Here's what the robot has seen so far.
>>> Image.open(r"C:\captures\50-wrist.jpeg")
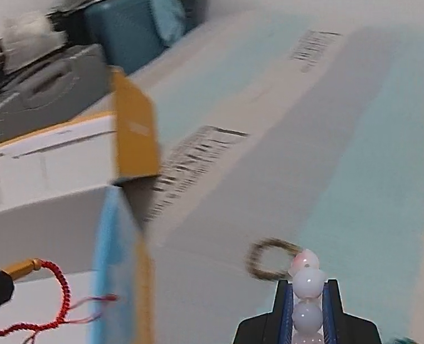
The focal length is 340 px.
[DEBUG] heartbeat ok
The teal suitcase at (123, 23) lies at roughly 1029 mm from the camera.
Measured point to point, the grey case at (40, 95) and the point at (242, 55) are 582 mm apart.
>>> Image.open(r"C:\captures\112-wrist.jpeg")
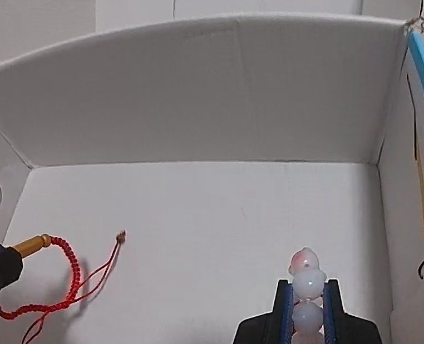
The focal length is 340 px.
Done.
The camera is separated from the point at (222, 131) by 242 mm.
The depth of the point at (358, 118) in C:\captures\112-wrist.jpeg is 206 mm.
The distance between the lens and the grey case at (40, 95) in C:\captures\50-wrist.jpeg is 853 mm.
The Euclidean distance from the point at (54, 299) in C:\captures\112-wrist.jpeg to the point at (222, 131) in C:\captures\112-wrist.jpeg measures 178 mm.
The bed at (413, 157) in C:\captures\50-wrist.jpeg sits 479 mm from the camera.
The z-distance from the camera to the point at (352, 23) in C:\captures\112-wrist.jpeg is 156 mm.
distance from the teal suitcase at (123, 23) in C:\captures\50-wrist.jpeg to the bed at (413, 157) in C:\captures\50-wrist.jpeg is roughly 951 mm
